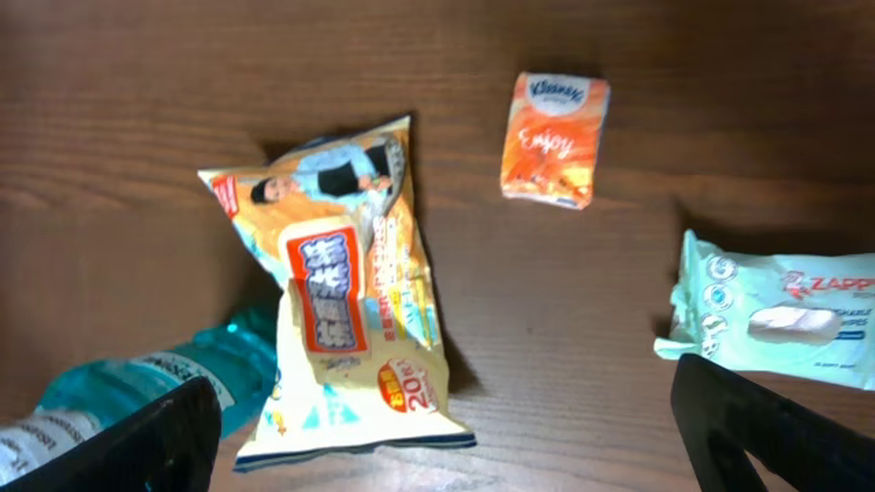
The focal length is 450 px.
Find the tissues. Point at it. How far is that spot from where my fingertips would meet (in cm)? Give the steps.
Where the fingertips would meet: at (432, 406), depth ≈ 9.5 cm
Tissues: at (554, 120), depth ≈ 25.6 cm
Forward = object depth - fingertip depth = 25.6 - 9.5 = 16.1 cm
Right of the fingertips ≈ 7.0 cm
Down from the fingertips ≈ -10.6 cm
Total distance = √(forward² + right² + down²) = √(16.1² + 7.0² + (-10.6)²) = 20.5 cm
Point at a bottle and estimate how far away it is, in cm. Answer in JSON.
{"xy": [137, 390], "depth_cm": 19.8}
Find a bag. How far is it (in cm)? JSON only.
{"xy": [342, 289], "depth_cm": 26.3}
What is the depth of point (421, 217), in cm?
29.6
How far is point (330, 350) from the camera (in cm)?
24.1
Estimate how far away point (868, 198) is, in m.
0.253
